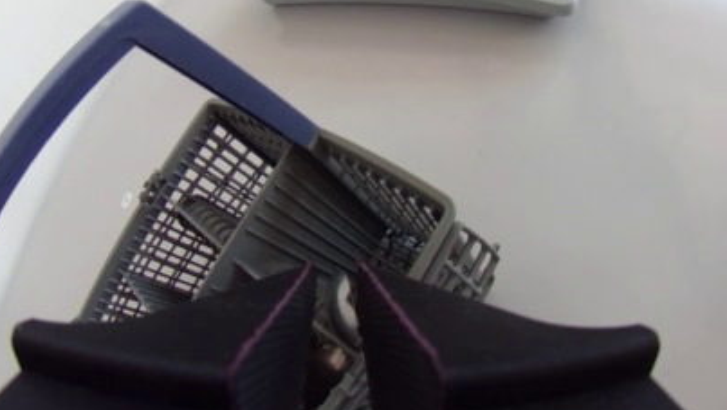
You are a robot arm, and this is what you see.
which one is more distant pixel (x=592, y=27) or pixel (x=567, y=271)
A. pixel (x=567, y=271)
B. pixel (x=592, y=27)
B. pixel (x=592, y=27)
From this vantage point, how far off is pixel (x=635, y=318)?
A. 1.038 metres
B. 0.326 metres
C. 0.182 metres
D. 0.582 metres
C. 0.182 metres
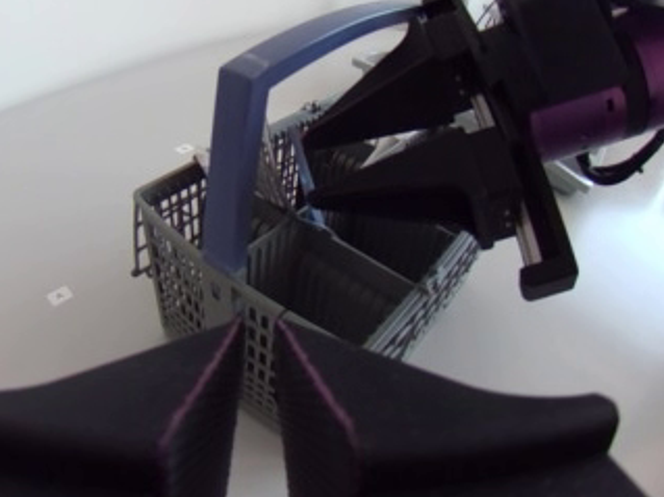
which one is more distant pixel (x=105, y=188) or pixel (x=338, y=184)
A. pixel (x=105, y=188)
B. pixel (x=338, y=184)
A. pixel (x=105, y=188)
From this vantage point, how far off is pixel (x=61, y=373)?
A. 0.027 metres
B. 0.270 metres
C. 0.126 metres
D. 0.059 metres
B. 0.270 metres
